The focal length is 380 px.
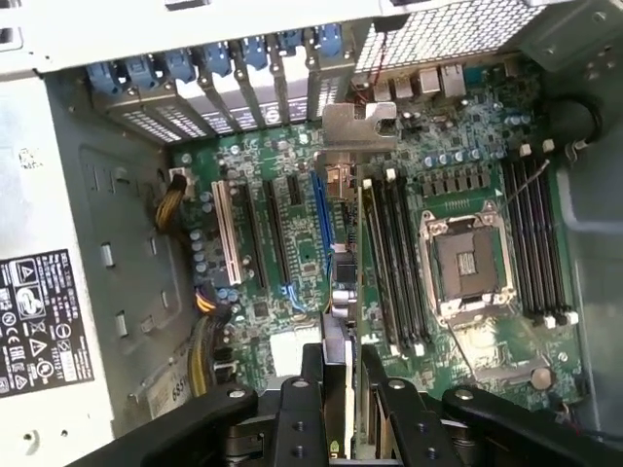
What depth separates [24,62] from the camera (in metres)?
0.17

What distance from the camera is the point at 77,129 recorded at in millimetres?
194

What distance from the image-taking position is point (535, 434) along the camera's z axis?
0.08 m

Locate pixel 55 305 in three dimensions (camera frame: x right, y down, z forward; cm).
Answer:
(-12.0, 3.2, 17.8)

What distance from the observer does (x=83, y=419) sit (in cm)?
18.1

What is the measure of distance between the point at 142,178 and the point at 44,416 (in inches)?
6.17

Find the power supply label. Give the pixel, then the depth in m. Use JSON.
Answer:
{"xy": [33, 316], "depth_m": 0.178}

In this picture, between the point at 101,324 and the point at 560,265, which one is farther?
the point at 560,265

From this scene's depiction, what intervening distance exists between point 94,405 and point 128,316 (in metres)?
0.05

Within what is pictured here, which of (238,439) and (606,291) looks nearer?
(238,439)

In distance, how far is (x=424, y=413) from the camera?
8.8cm

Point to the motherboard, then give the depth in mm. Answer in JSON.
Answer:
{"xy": [293, 243], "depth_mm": 327}

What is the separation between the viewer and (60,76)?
18.7cm

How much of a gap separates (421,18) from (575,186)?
0.21 metres

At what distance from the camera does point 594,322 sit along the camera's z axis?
31.7 centimetres

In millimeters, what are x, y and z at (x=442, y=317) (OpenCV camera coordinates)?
(114, 69, 330)

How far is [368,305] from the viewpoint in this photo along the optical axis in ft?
1.09

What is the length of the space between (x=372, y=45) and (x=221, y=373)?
272mm

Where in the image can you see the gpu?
(342, 292)

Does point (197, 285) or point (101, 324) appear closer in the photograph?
point (101, 324)
